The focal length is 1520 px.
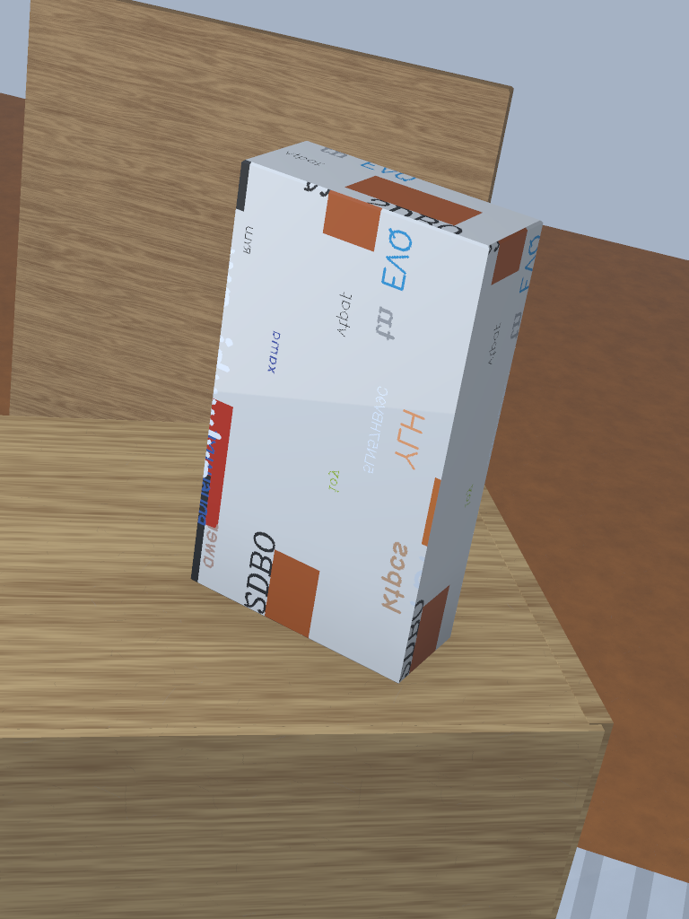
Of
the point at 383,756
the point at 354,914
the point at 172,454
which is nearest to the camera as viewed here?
the point at 383,756

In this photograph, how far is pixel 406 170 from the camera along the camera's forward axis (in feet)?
8.169

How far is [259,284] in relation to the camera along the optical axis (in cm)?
49.6

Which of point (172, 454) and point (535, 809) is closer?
point (535, 809)

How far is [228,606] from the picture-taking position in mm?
548

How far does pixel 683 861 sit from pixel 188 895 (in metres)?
2.070

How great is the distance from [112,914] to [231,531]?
5.36 inches

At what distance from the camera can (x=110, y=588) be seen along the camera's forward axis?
0.547m

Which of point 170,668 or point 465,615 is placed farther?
point 465,615

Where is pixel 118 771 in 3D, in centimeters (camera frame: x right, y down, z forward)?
(-7.2, 9.9, 48.4)

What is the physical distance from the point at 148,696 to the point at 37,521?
11.2 centimetres

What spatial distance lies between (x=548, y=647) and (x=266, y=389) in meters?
0.144

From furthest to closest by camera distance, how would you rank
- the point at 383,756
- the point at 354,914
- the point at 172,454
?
the point at 172,454 → the point at 354,914 → the point at 383,756

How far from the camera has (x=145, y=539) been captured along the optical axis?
1.899ft

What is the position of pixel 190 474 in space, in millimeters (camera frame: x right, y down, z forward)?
(-64, 6, 628)

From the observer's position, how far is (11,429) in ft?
2.093

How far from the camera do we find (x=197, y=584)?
55.7 cm

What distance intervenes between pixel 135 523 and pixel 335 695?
0.122 meters

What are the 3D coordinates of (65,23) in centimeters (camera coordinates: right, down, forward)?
(-46.9, -73.3, 255.7)

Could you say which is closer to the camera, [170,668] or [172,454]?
[170,668]

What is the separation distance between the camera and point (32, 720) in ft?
1.566

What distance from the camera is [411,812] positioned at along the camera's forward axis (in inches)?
20.39

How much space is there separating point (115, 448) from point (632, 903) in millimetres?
789
